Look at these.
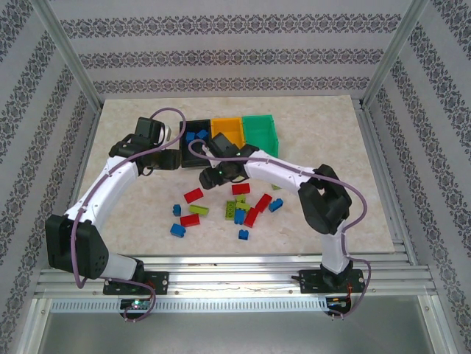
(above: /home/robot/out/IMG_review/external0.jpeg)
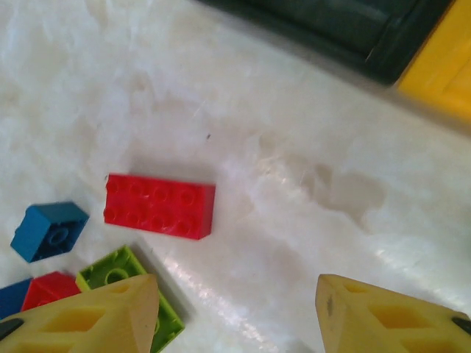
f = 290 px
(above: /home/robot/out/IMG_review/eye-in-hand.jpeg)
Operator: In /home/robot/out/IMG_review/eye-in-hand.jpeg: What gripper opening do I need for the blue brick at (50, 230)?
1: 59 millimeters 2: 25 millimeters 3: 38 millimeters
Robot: 3
